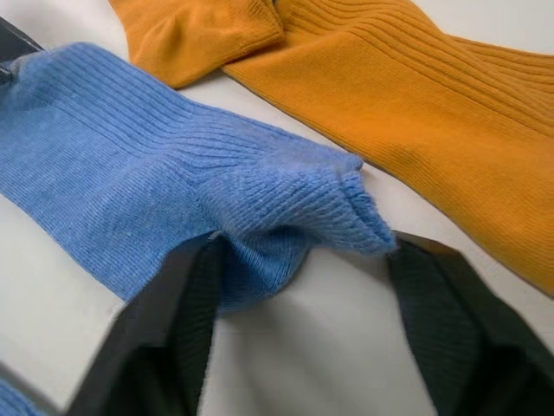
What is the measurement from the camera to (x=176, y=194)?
0.110 metres

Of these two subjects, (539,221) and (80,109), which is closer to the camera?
(539,221)

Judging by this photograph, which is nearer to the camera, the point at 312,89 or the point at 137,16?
the point at 312,89

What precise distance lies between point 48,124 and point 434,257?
15.4 cm

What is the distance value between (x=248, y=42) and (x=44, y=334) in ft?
0.425

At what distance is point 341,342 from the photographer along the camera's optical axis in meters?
0.094

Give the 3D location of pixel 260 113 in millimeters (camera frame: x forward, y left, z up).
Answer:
(131, 6, 35)

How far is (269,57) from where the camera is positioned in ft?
0.448

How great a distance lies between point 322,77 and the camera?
12.7 cm

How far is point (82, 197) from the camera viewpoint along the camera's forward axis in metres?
0.121

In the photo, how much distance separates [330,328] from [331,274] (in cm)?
1.5

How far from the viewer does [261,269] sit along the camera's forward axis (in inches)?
4.09

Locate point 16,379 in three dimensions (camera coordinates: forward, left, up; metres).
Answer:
(0.106, 0.082, -0.054)

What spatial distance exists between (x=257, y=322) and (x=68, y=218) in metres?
0.077

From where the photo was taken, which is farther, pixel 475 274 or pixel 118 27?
pixel 118 27

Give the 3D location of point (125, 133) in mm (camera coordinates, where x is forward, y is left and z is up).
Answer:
(135, 61, 29)

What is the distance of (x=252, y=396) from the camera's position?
0.302ft

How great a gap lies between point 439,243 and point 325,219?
0.031 metres

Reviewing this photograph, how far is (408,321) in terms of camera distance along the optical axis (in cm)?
9.1

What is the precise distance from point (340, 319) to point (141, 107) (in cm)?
11.3

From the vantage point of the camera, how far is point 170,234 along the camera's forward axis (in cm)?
10.9

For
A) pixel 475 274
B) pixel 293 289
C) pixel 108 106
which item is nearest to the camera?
pixel 475 274

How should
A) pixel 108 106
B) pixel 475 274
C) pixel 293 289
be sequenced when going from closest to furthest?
pixel 475 274, pixel 293 289, pixel 108 106
